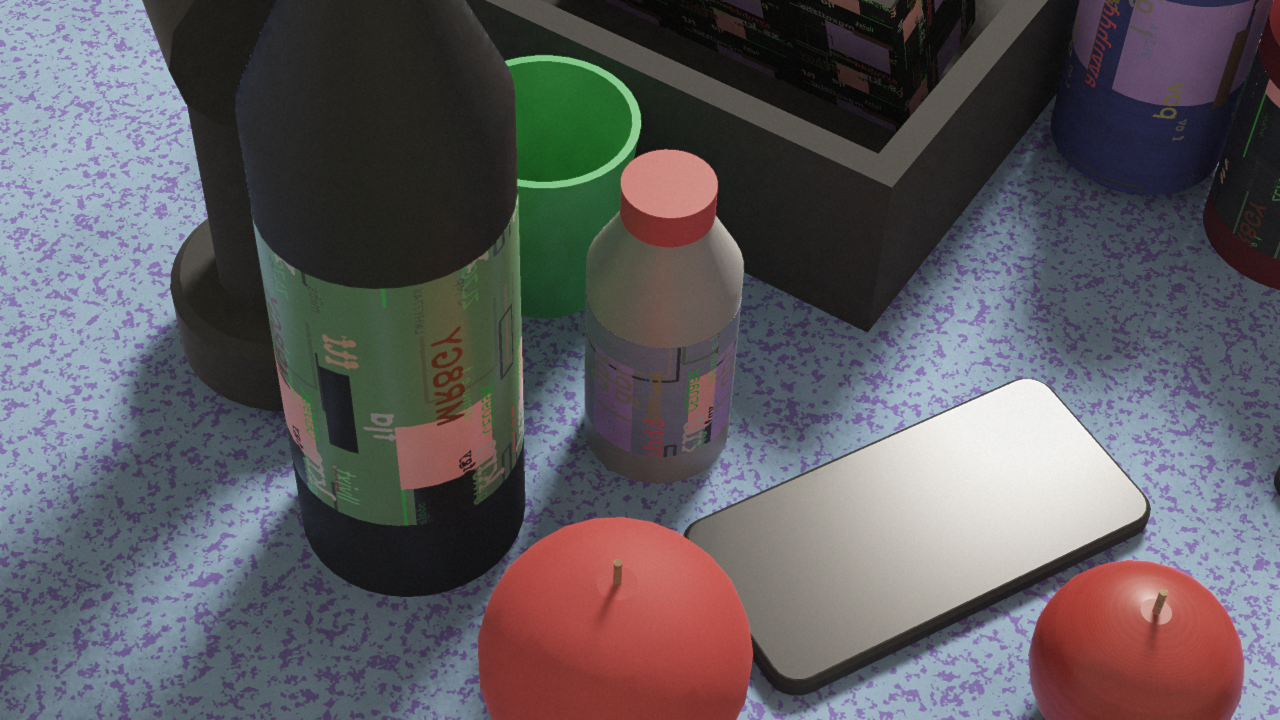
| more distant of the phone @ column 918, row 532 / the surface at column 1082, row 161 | the surface at column 1082, row 161 |
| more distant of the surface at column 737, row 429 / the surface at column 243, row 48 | the surface at column 737, row 429 |
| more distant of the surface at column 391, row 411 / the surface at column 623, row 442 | the surface at column 623, row 442 |
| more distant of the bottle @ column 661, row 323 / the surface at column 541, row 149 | the surface at column 541, row 149 |
